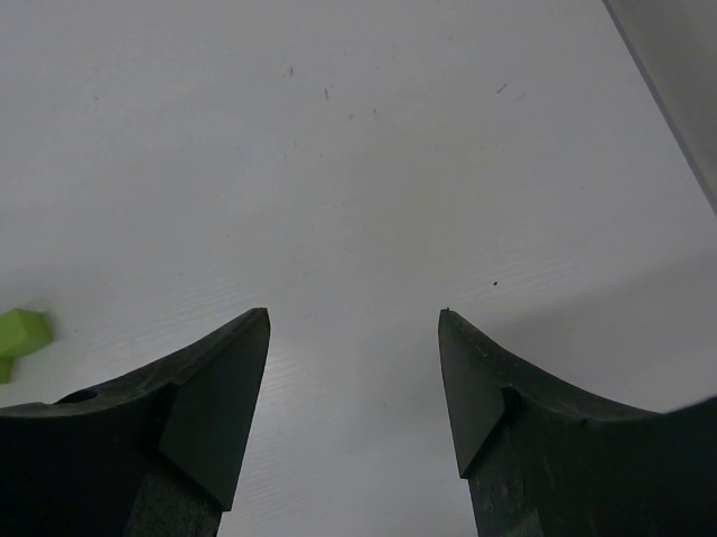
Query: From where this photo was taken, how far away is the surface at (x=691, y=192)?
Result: 13.9 in
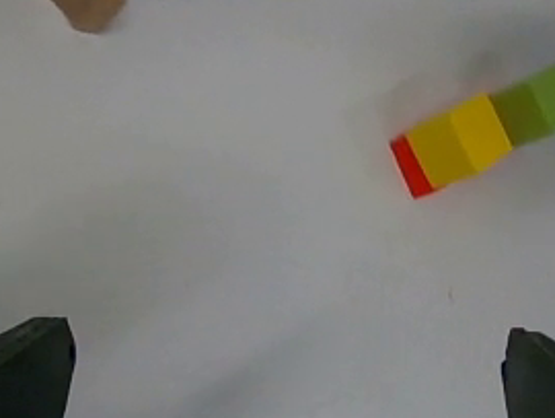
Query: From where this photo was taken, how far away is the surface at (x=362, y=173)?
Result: 12.4 in
